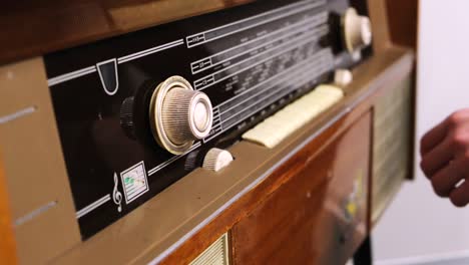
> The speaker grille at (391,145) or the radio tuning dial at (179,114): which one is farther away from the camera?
The speaker grille
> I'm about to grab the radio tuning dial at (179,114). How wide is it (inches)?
Approx. 2.3 in
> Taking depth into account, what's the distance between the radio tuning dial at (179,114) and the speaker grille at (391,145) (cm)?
Approx. 42.2 cm
